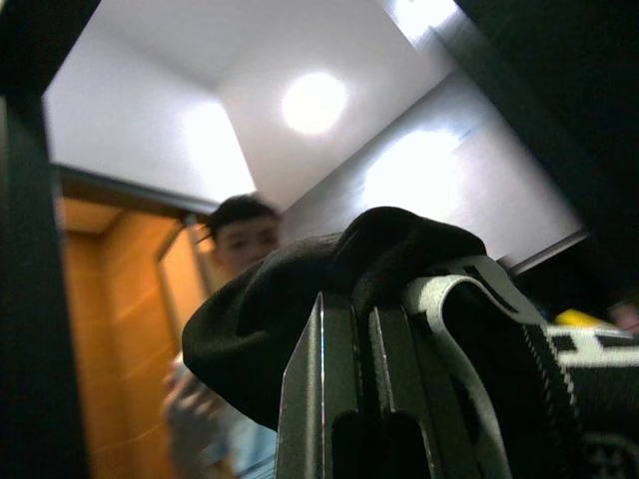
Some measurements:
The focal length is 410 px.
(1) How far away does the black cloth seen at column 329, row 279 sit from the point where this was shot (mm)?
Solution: roughly 109mm
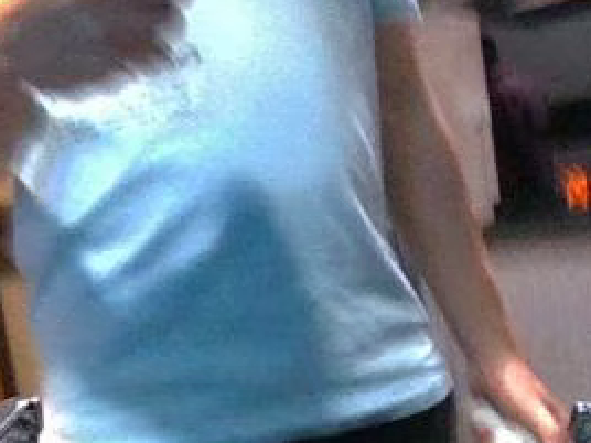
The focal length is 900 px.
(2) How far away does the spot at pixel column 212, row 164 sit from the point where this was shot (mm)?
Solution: roughly 652mm
